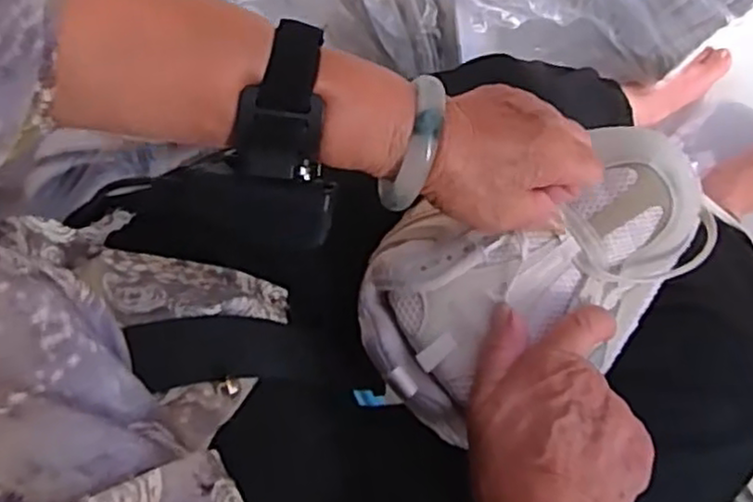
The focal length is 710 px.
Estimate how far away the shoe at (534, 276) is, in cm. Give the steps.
Opposite edges: (372, 363), (702, 190)
Actual size across the view: about 21.4 cm
Apparent size = sqrt((702 - 372)^2 + (363 - 190)^2) = 373 px
Depth = focal length * actual size / apparent size = 710 * 21.4 / 373 = 40.7 cm
